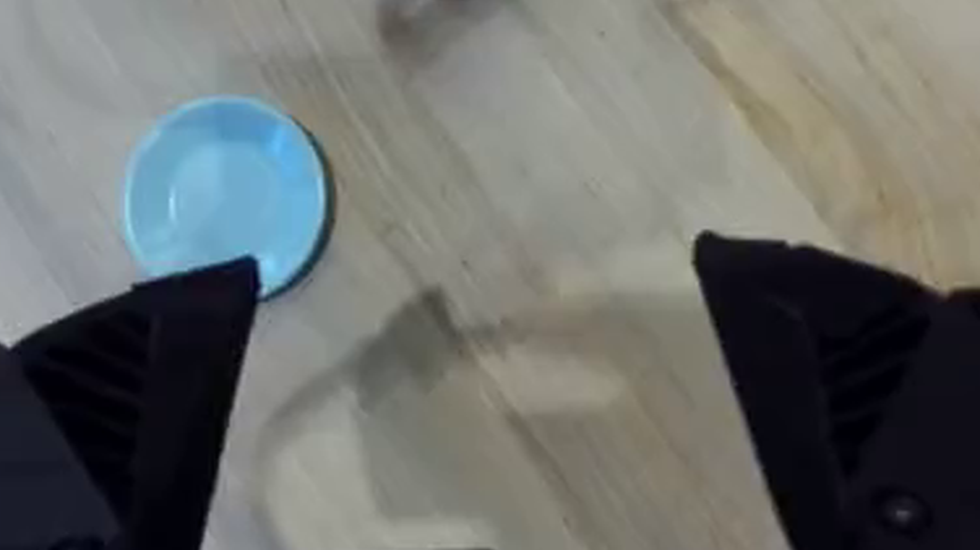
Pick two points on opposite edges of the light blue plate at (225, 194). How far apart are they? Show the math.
Real span: about 8.2 cm
Opposite edges: (127, 173), (332, 211)
Apparent span = sqrt((332 - 127)^2 + (211 - 173)^2) = 208 px
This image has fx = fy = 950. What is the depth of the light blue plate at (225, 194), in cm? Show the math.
Distance from the camera = focal length * real span / apparent span = 950 * 8.2 / 208 = 37.5 cm
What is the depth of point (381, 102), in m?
0.36
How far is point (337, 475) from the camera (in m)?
0.35
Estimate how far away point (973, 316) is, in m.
0.13
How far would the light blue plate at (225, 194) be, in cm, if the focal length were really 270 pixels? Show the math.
Distance from the camera = focal length * real span / apparent span = 270 * 8.2 / 208 = 10.6 cm
